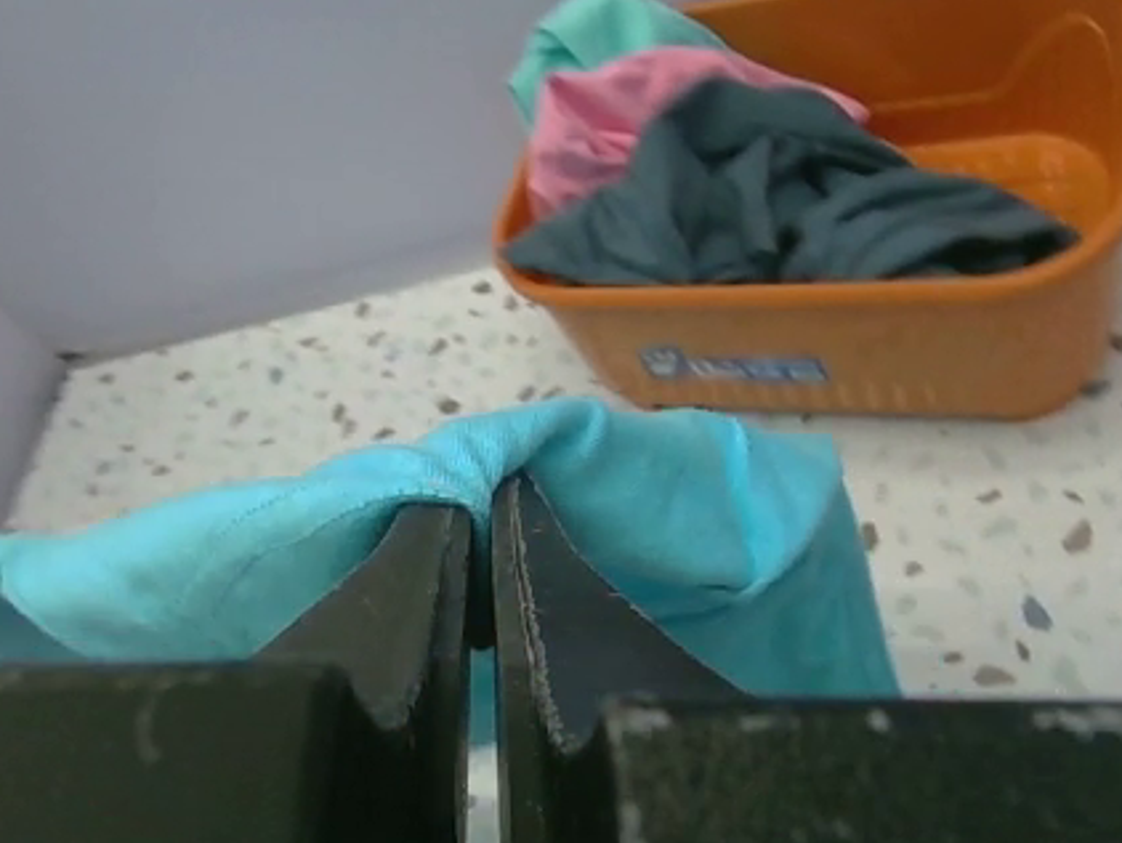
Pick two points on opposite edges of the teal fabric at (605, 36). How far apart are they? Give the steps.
Actual size ≈ 11.7 cm
Edges: (511, 72), (673, 11)
Size in the image = √((673 - 511)² + (72 - 11)²) = 173 px
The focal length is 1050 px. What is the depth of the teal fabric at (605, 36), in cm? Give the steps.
Depth = focal length · actual size / size in the image = 1050 · 11.7 / 173 = 71.0 cm
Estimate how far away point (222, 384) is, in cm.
101.7
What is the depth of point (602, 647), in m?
0.082
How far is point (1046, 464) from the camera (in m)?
0.626
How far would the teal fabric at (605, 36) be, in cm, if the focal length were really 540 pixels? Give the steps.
Depth = focal length · actual size / size in the image = 540 · 11.7 / 173 = 36.5 cm
